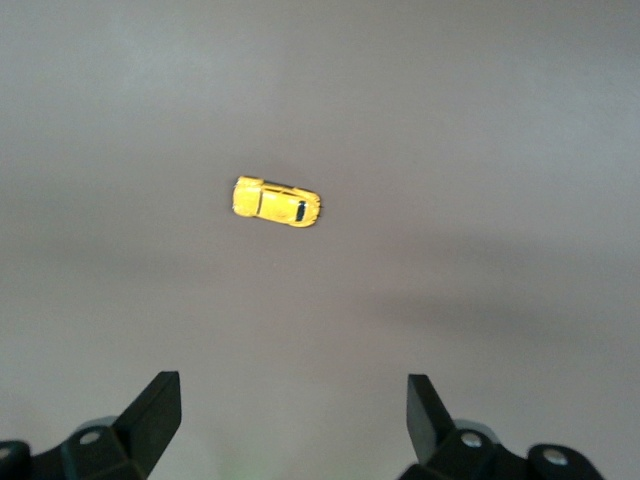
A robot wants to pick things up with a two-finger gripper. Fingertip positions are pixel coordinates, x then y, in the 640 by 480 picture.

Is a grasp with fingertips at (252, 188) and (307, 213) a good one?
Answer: No

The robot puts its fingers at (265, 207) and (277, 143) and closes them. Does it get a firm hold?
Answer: No

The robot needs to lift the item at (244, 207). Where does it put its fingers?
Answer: [[274, 225], [282, 176]]

